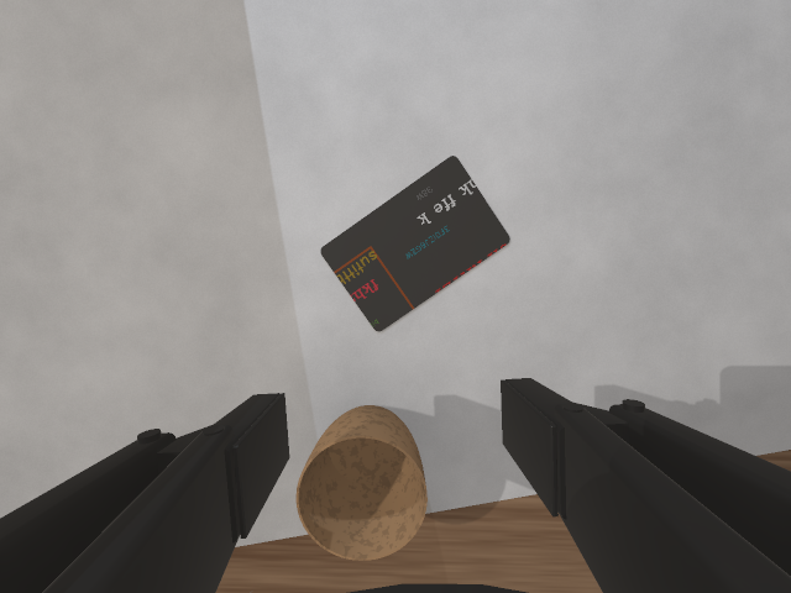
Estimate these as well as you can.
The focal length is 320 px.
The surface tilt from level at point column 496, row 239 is 0°.
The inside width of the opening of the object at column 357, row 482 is 52 mm.
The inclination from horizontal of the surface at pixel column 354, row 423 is 88°.
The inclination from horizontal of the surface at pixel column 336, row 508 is 84°.
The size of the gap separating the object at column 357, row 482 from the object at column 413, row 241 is 39 mm.
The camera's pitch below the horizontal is 86°.
